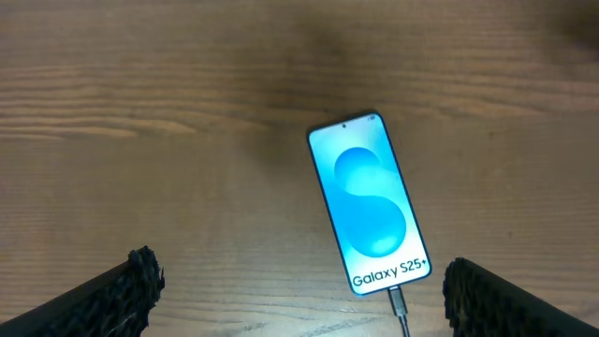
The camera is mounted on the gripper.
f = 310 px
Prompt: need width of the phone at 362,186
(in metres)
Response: 0.075

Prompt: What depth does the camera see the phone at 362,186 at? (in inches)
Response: 11.1

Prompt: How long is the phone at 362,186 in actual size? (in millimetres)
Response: 156

